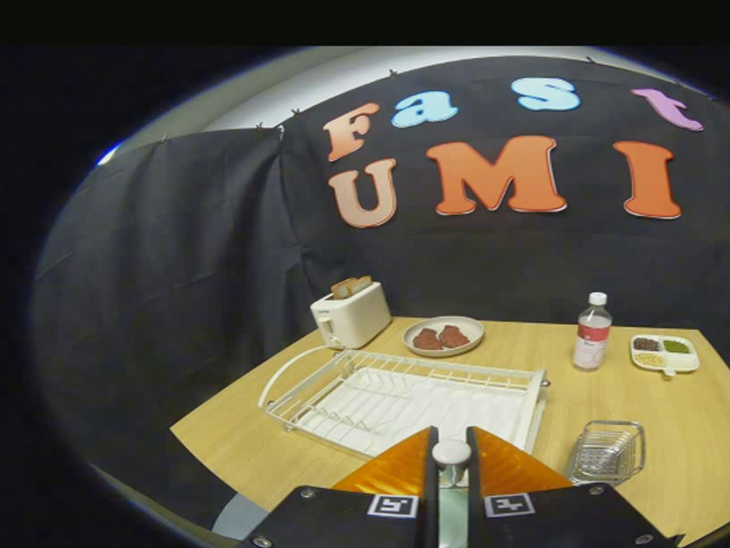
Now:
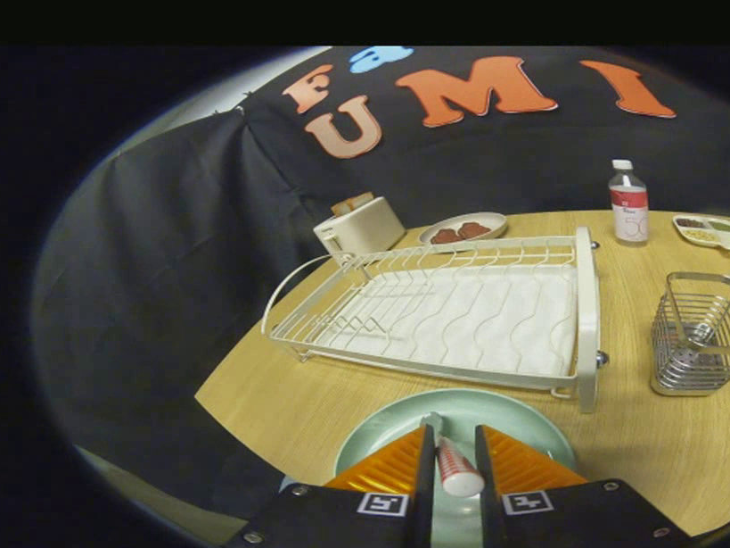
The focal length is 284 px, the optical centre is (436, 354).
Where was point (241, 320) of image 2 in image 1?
[220, 361]
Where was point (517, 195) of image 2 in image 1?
[501, 299]
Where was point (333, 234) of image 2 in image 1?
[328, 317]
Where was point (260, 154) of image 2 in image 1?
[274, 199]
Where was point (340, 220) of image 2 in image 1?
[338, 304]
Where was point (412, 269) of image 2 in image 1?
[394, 372]
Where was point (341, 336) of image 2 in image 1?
[327, 422]
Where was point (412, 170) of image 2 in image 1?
[409, 260]
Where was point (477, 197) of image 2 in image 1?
[464, 295]
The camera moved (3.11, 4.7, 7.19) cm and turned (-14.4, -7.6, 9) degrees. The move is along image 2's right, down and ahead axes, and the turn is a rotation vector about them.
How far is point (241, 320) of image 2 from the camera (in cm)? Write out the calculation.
In image 1: (220, 361)
Lens distortion: too large to triangulate
Estimated depth ≈ 90.9 cm
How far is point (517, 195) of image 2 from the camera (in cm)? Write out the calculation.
In image 1: (501, 299)
Lens distortion: too large to triangulate
Estimated depth ≈ 62.8 cm
